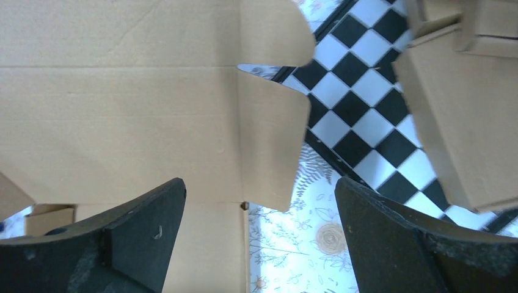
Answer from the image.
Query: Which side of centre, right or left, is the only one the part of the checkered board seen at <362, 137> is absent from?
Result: left
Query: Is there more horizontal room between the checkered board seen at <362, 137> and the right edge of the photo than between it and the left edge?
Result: no
